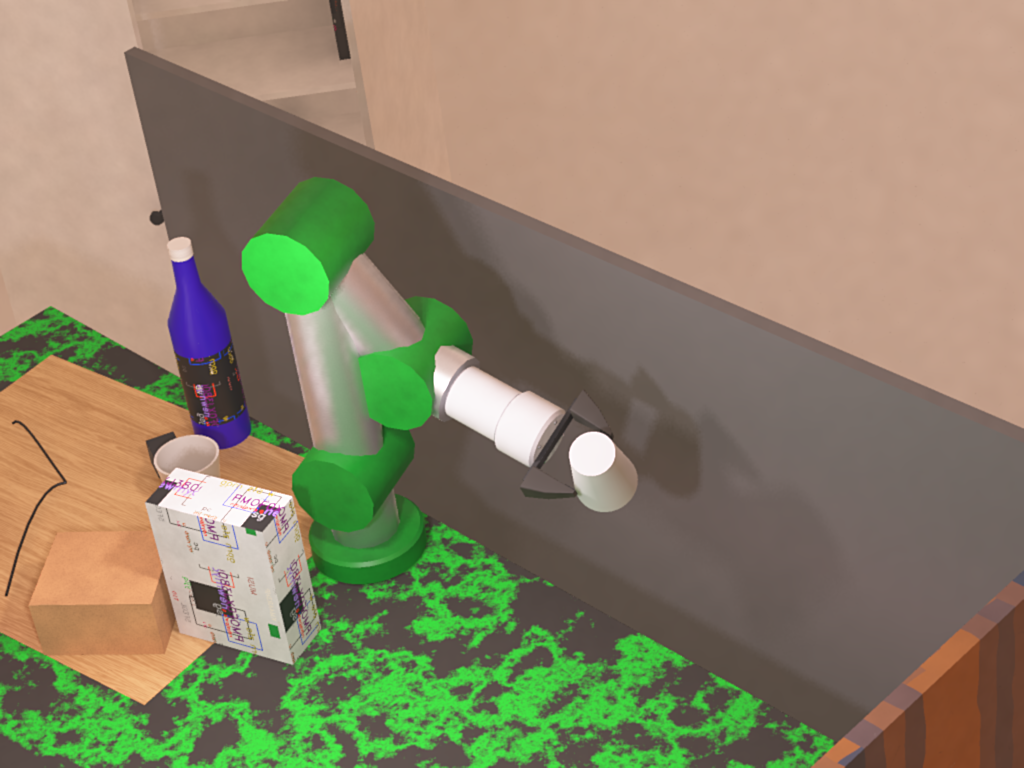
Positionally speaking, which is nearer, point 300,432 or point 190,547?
point 190,547

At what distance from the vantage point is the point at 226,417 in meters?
3.10

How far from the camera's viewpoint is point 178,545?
2749 mm

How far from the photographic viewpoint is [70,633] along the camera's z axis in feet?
9.25

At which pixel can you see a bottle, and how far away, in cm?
(205, 354), 304.1 cm

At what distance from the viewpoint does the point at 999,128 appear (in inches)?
200.47

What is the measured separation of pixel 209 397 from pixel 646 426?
1.884ft

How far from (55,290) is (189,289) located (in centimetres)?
155.7

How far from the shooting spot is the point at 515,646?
2767 millimetres

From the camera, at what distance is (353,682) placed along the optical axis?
9.022 feet

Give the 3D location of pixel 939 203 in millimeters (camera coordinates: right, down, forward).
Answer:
(878, -371, 4888)

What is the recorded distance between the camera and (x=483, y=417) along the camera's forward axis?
2721 mm

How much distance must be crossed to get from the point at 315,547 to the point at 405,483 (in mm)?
568

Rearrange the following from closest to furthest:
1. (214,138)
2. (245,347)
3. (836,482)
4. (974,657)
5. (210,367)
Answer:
(974,657) → (836,482) → (210,367) → (214,138) → (245,347)

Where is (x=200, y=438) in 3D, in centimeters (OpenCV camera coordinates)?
(-39.5, 6.9, 301.6)

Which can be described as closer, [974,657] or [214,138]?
[974,657]

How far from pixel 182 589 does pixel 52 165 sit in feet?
5.54

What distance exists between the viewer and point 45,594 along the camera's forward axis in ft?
9.22
